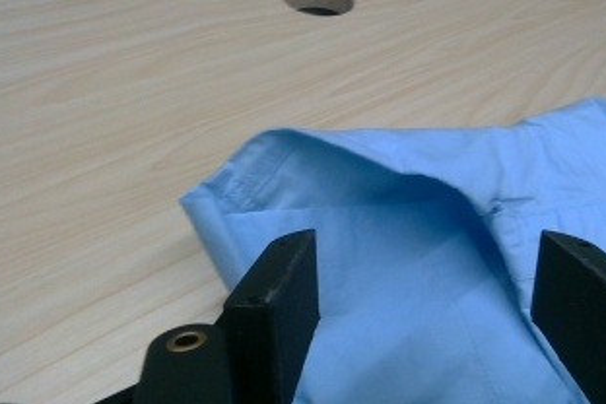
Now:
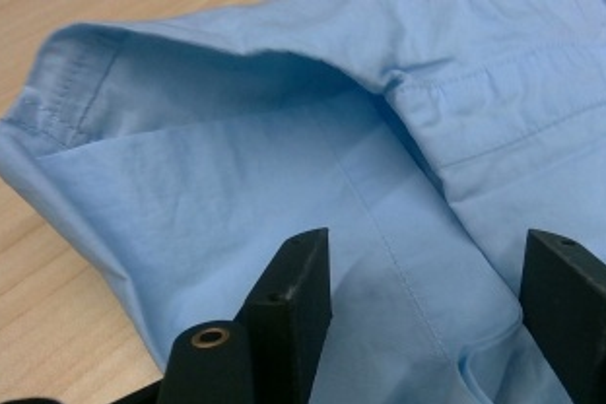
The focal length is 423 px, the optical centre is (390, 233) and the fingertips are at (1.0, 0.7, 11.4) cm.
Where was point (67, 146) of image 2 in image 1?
[239, 210]
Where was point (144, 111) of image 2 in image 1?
[300, 193]
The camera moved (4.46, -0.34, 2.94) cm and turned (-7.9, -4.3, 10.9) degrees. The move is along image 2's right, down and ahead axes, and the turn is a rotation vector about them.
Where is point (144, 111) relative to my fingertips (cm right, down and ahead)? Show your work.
Same point in image 1: (300, 193)
Lens distortion: small
With the camera's turn undone = (300, 193) rotated by (7.9, 4.3, -10.9) degrees = (320, 149)
Disparity in x = 320 - 144 = 176 px
Pixels from centre = 320 - 390 = -70 px
Depth = (focal length * move right - pixels from centre * move ahead) / disparity = (423 * 4.46 - (-70) * 2.94) / 176 = (1886.58 - (-205.8)) / 176 = 2092.38 / 176 = 11.9 cm
Right of the camera = (x - centre x) * depth / focal length = (144 - 390) * 11.9 / 423 = -6.9 cm
Down from the camera = (y - centre y) * depth / focal length = (111 - 233) * 11.9 / 423 = -3.4 cm
From the fingertips = (right, down, depth) - fingertips = (-6.9, -3.4, 11.9) - (1.0, 0.7, 11.4) = (-7.9, -4.1, 0.5) cm
Between the fingers? no
